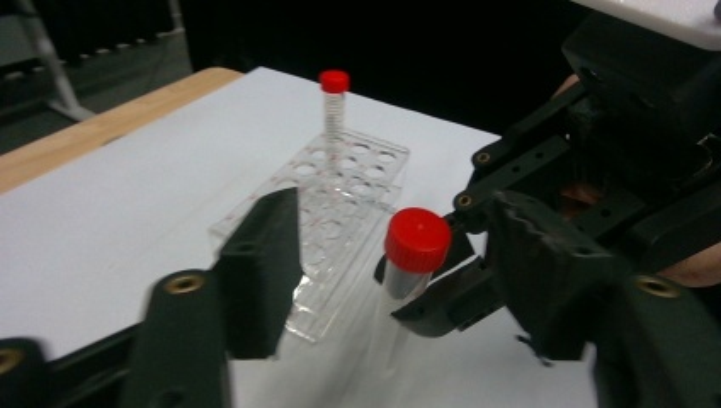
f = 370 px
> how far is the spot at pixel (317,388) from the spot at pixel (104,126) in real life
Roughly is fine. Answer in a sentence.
The spot at pixel (104,126) and the spot at pixel (317,388) sit about 431 mm from each other.
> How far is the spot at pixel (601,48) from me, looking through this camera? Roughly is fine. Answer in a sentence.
Measured from the camera, the spot at pixel (601,48) is 112 mm away.
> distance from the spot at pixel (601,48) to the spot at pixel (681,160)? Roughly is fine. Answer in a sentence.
distance from the spot at pixel (601,48) to the spot at pixel (681,160) is roughly 44 mm
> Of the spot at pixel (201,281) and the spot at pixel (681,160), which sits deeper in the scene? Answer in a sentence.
Comparing the spot at pixel (681,160) and the spot at pixel (201,281), the more distant object is the spot at pixel (681,160).
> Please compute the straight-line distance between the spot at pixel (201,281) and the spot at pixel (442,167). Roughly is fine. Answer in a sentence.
The spot at pixel (201,281) and the spot at pixel (442,167) sit about 381 mm from each other.
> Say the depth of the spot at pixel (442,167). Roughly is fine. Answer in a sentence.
Along the camera's viewing axis, the spot at pixel (442,167) is 425 mm out.
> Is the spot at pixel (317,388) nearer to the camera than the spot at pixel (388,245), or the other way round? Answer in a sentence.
Between the spot at pixel (388,245) and the spot at pixel (317,388), the one more in the foreground is the spot at pixel (388,245).
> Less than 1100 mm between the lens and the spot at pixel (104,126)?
yes
